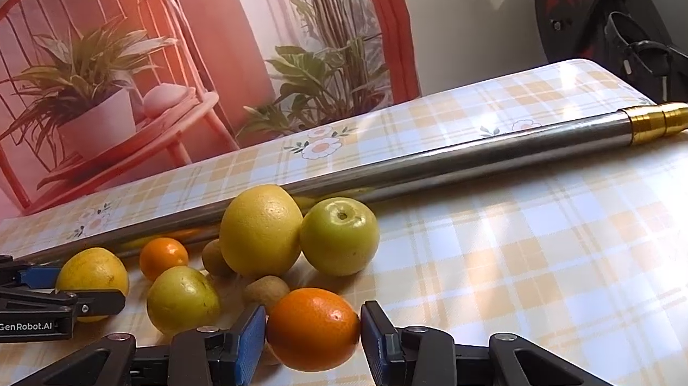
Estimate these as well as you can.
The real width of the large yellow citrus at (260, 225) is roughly 0.05 meters.
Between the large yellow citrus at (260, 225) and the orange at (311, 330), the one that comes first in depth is the orange.
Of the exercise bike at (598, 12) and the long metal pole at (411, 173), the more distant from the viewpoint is the exercise bike.
